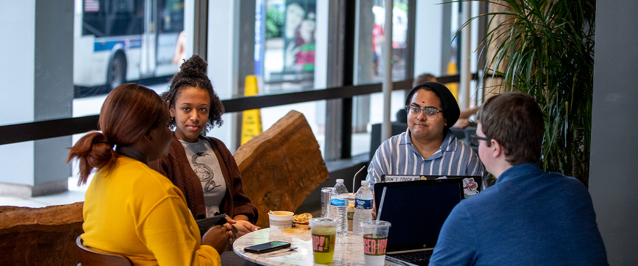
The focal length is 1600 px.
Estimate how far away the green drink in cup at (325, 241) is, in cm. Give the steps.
Opposite edges: (324, 217), (320, 264)
Real size: about 16.1 cm
Apparent size = sqrt((324 - 320)^2 + (264 - 217)^2) = 47 px
Depth = focal length * real size / apparent size = 1600 * 16.1 / 47 = 548.1 cm
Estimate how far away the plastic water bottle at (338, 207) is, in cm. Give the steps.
Opposite edges: (338, 178), (338, 236)
Real size: about 21.4 cm
Apparent size = 236 - 178 = 58 px
Depth = focal length * real size / apparent size = 1600 * 21.4 / 58 = 590.3 cm
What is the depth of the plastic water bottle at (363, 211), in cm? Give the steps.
Opposite edges: (364, 180), (361, 234)
Real size: about 20.2 cm
Apparent size = sqrt((364 - 361)^2 + (234 - 180)^2) = 54 px
Depth = focal length * real size / apparent size = 1600 * 20.2 / 54 = 598.5 cm
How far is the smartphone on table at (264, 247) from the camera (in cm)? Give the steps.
Opposite edges: (246, 251), (289, 242)
Real size: about 15.5 cm
Apparent size = sqrt((289 - 246)^2 + (251 - 242)^2) = 44 px
Depth = focal length * real size / apparent size = 1600 * 15.5 / 44 = 563.6 cm
